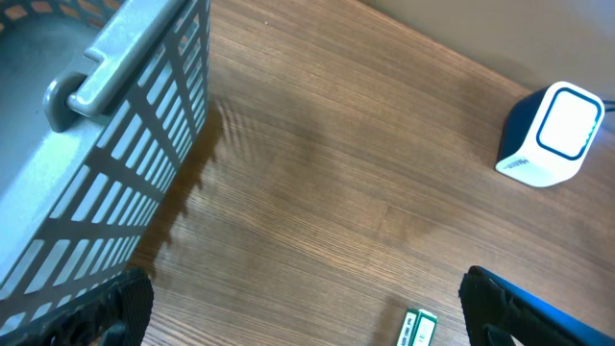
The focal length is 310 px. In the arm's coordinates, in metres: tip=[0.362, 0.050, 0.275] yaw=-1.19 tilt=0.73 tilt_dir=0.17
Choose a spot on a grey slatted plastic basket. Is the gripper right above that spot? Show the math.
Grey slatted plastic basket: at (106, 62)
Spot straight below the gripper: (262, 261)
Offset right in the image ≈ -0.070 m
Offset up in the image ≈ 0.073 m
Image right, in the arm's axes = (cos(yaw), sin(yaw)) = (cos(-1.19), sin(-1.19)) = (0.372, -0.928)
Image up, in the arm's axes = (-sin(yaw), cos(yaw)) = (0.928, 0.372)
Move = offset right × image right + offset up × image up = -0.070 × (0.372, -0.928) + 0.073 × (0.928, 0.372) = (0.042, 0.092) m
Target = tip + move = (0.362, 0.050) + (0.042, 0.092) = (0.404, 0.142) m
Distance to move = √(0.042² + 0.092²) = 0.101 m
Lined up (within 0.02 m)? 0.101 ≥ 0.02, so no
